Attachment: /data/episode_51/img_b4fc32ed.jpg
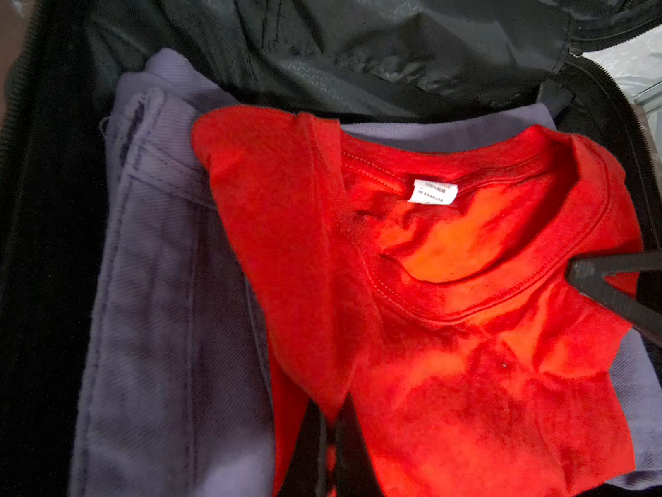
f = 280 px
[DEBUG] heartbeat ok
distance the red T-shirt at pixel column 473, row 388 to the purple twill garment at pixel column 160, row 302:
15.2 centimetres
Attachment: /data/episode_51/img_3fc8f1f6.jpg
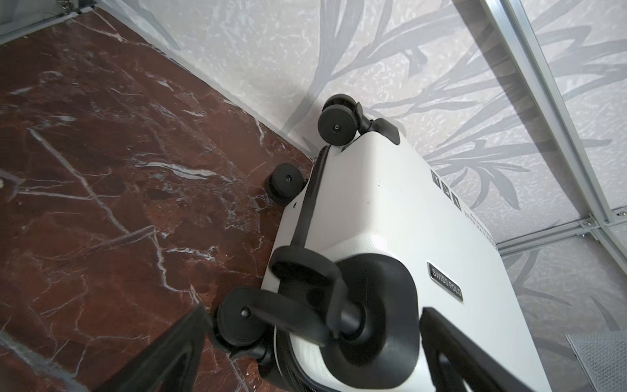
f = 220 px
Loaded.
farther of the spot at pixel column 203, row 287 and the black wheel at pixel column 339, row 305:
The spot at pixel column 203, row 287
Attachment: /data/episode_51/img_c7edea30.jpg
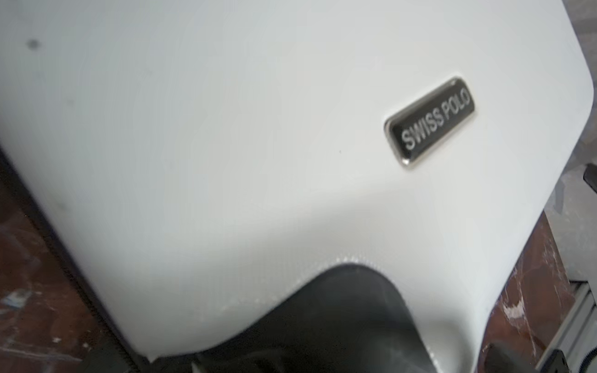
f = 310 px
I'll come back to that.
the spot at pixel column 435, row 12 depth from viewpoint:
11.9 centimetres
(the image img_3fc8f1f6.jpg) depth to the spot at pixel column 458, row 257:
25.8 centimetres
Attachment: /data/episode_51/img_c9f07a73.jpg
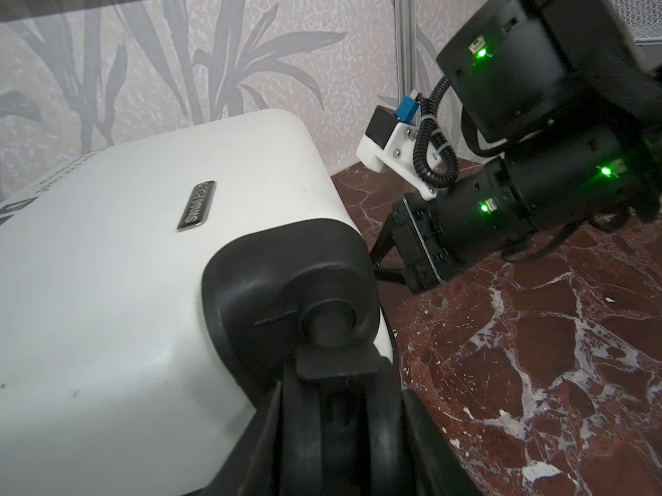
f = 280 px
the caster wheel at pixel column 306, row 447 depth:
6.1 centimetres
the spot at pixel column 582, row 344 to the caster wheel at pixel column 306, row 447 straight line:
33.8 centimetres
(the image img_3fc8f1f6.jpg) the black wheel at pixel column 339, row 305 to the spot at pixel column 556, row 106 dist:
52.7 centimetres
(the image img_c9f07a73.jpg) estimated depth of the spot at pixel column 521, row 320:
30.3 centimetres
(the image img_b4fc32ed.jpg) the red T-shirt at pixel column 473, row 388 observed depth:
14.5 centimetres
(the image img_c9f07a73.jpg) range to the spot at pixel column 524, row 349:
27.9 centimetres
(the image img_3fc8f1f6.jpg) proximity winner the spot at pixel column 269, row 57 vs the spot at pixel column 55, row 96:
The spot at pixel column 55, row 96
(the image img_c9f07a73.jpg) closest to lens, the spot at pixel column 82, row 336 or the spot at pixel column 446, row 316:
The spot at pixel column 82, row 336
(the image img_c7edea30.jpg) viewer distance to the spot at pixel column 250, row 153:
8.4 centimetres
